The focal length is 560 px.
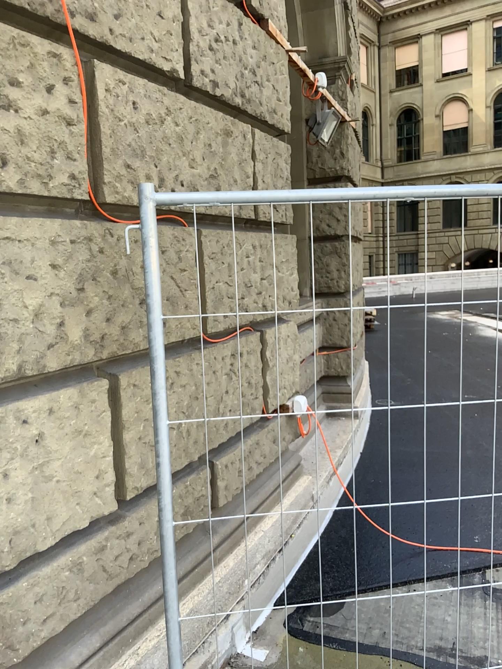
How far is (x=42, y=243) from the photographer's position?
1.62 m

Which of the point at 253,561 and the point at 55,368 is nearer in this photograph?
the point at 55,368

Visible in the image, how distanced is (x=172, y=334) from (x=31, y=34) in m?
1.11

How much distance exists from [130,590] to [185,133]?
1759mm

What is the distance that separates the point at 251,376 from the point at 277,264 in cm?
67

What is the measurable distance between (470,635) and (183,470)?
153 centimetres

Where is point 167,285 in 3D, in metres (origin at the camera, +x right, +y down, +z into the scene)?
(-0.34, -0.19, 2.27)

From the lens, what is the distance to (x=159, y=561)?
2.17 meters

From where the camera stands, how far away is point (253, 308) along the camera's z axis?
9.28 ft

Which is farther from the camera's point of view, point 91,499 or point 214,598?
point 214,598

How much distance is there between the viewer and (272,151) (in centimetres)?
306

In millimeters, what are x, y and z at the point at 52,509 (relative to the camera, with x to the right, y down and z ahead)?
(-587, 521, 1647)

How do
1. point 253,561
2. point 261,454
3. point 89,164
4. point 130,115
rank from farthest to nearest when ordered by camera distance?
point 261,454
point 253,561
point 130,115
point 89,164

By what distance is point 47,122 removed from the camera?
1.61m

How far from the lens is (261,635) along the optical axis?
2600 millimetres

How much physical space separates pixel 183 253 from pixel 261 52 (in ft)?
4.36

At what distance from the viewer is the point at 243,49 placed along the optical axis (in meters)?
2.68

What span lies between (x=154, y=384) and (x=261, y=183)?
5.71ft

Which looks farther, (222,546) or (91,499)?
(222,546)

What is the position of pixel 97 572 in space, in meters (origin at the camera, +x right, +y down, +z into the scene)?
(-0.50, 0.78, 1.81)

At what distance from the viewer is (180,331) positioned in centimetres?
225

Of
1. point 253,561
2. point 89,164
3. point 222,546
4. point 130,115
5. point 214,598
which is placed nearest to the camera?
point 89,164

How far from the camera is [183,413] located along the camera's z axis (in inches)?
88.2
